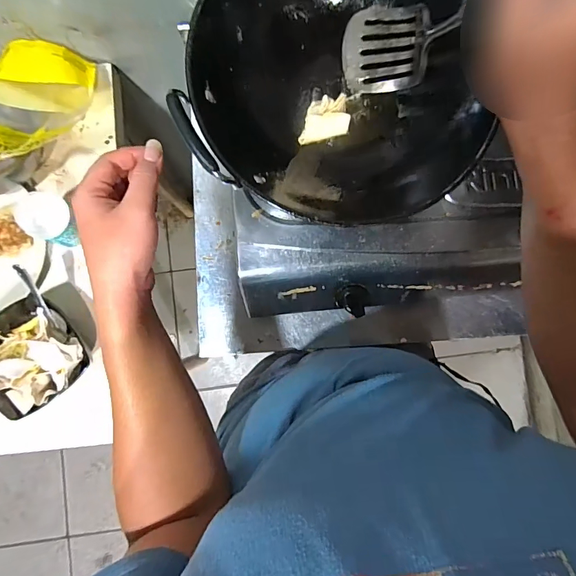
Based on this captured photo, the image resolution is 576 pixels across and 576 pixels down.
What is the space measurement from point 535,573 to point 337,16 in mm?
517

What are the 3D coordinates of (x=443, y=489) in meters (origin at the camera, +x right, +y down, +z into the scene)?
(0.087, 0.111, 0.216)

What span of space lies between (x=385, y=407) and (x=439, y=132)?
1.048ft

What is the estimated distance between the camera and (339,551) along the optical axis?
19.4 cm

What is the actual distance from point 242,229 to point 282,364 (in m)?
0.19

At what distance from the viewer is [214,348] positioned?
0.61 m

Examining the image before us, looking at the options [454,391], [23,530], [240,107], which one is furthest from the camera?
[23,530]

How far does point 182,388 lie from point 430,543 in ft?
0.79

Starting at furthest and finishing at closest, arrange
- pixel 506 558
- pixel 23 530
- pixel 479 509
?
pixel 23 530 → pixel 479 509 → pixel 506 558

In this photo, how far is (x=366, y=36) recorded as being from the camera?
41.2 centimetres

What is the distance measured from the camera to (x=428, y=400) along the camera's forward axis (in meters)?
0.32

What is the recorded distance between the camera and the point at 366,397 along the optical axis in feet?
1.07

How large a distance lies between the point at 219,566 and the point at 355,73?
0.45 metres

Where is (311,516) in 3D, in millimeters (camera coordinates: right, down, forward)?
(14, 125, 219)

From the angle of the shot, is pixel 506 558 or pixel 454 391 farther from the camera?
pixel 454 391

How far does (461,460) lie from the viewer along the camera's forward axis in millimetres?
237

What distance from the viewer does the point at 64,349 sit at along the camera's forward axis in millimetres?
572

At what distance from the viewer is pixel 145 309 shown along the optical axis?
342mm

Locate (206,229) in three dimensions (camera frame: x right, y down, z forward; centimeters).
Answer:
(-11.9, -8.9, 60.1)

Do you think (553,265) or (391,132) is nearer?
(553,265)

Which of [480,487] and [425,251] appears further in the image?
[425,251]

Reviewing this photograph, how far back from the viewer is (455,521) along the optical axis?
0.20 m

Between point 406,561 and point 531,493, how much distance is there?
0.07m
